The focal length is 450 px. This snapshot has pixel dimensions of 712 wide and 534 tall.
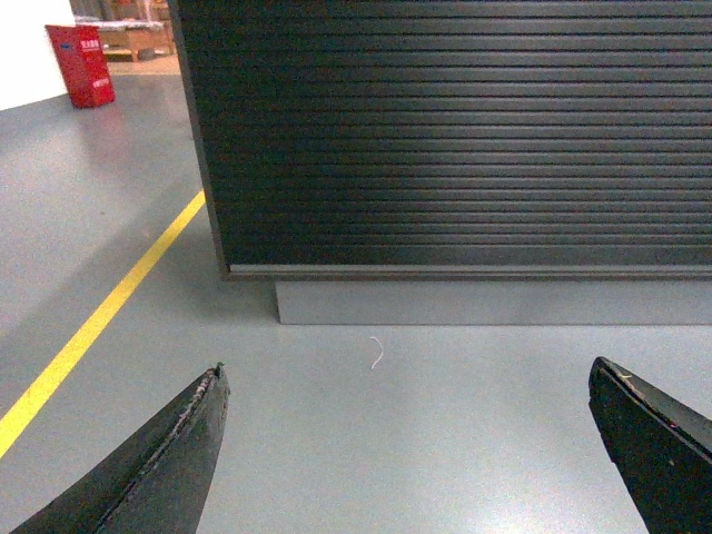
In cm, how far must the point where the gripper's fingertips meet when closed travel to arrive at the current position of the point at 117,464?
5.7

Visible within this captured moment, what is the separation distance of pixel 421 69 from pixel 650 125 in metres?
0.40

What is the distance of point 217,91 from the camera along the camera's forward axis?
72.7cm

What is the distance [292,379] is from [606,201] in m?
0.68

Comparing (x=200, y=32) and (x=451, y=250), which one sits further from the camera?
(x=451, y=250)

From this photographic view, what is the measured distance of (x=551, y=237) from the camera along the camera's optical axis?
2.794 feet

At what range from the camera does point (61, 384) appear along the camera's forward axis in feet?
2.84

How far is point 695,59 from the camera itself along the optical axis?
70.1 centimetres

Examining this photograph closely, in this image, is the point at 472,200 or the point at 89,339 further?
the point at 89,339

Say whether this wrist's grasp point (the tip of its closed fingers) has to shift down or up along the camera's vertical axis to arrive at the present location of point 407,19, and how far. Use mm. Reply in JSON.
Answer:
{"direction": "up", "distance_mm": 412}

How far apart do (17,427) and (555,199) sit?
3.430ft

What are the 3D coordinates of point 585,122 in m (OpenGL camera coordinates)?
(0.370, 0.259, -0.748)

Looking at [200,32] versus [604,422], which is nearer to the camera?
[604,422]

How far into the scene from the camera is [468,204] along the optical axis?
0.82 m

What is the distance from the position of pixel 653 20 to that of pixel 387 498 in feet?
2.73

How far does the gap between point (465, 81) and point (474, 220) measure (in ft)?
0.80

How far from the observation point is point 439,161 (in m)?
0.78

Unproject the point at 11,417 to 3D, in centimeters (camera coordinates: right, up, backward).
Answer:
(-64.0, -25.7, -79.6)

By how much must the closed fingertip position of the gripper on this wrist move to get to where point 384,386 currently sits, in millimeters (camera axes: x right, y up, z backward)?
(26, -191, -758)

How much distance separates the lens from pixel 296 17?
2.203 feet

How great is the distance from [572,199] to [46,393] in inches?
41.61

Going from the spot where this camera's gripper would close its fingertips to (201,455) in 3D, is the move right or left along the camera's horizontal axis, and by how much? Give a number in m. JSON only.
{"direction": "left", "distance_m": 0.041}

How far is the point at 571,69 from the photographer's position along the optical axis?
0.71 metres

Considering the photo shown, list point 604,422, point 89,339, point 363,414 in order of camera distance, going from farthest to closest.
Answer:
point 89,339, point 363,414, point 604,422

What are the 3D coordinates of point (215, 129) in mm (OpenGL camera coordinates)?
(-257, 250, -758)

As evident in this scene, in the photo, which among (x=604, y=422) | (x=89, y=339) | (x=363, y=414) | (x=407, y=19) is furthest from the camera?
(x=89, y=339)

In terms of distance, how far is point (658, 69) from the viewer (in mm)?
707
